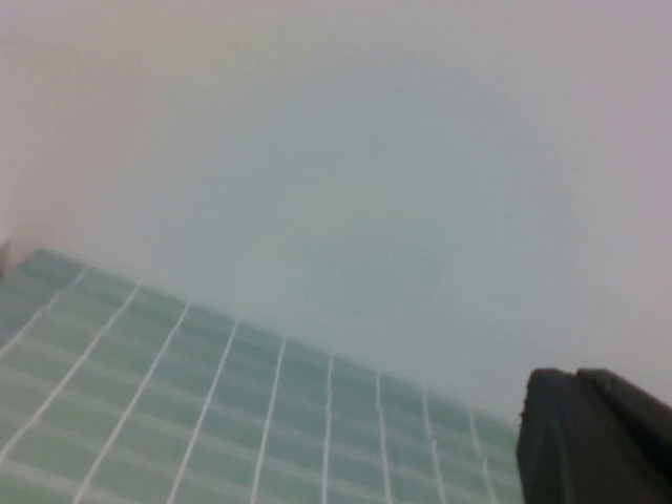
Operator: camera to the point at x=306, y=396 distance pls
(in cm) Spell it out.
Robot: fifty-three centimetres
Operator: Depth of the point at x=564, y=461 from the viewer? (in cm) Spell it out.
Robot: eight centimetres
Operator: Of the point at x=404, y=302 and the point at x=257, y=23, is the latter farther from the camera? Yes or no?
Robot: no
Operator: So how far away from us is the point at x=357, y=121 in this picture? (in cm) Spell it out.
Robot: fifty-one centimetres
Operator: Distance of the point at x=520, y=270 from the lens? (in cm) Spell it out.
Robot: fifty-six centimetres
